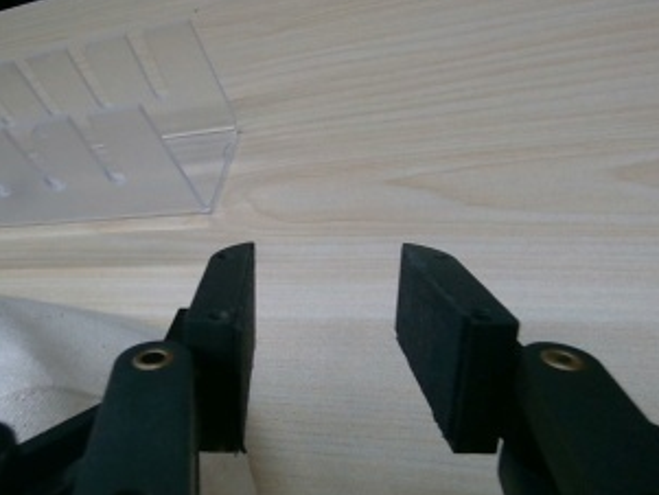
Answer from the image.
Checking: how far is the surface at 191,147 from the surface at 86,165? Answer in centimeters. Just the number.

6.7

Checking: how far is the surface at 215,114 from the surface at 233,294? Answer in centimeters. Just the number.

21.8

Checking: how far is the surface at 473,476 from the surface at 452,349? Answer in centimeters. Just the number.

8.1

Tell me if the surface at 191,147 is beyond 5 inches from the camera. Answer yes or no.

yes

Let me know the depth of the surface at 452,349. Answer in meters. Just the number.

0.079

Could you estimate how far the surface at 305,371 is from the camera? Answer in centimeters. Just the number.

17.1

